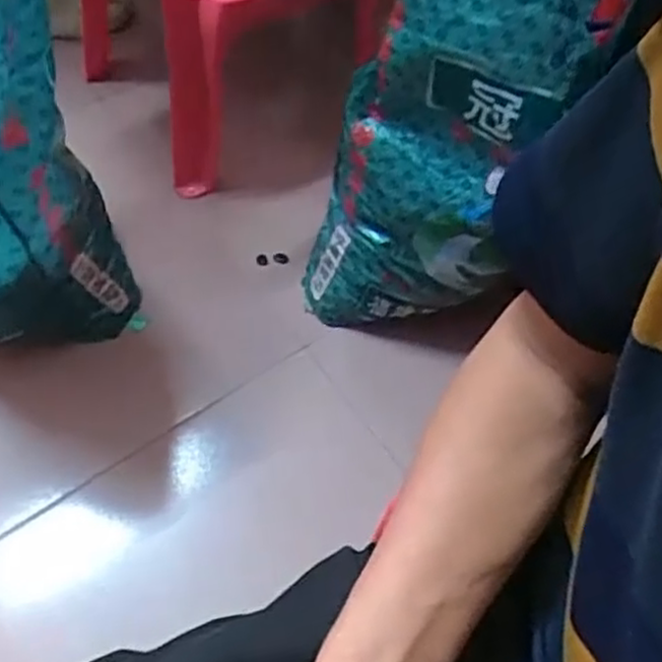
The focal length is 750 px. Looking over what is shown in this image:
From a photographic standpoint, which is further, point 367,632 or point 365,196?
point 365,196

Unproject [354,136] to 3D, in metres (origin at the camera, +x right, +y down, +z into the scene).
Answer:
(0.028, -0.231, 0.882)

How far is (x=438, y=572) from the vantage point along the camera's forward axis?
0.380 metres

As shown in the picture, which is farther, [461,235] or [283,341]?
[283,341]

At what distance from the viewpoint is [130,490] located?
36.82 inches

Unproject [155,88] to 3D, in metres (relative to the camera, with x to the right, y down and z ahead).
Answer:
(-0.299, -0.413, 1.265)

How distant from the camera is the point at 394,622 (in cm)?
37.0

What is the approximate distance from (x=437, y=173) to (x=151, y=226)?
41.7cm

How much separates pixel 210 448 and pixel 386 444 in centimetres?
22.0

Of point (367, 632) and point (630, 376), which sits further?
point (367, 632)

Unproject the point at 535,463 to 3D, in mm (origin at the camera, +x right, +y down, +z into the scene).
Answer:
(110, 71, 406)

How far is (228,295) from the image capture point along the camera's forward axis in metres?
1.114

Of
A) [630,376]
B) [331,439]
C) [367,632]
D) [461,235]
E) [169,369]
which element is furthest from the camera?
[169,369]

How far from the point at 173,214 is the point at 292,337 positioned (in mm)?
265

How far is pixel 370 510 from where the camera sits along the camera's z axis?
94.4 centimetres

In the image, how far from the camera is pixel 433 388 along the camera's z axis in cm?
100.5

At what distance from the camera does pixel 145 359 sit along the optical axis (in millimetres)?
1085

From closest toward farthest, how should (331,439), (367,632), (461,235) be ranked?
(367,632) → (461,235) → (331,439)

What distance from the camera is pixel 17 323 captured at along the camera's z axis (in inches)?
38.25

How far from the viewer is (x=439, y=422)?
16.37 inches

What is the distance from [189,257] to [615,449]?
0.818 meters

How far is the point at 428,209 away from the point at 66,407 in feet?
1.892

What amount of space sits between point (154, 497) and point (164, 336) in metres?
0.250
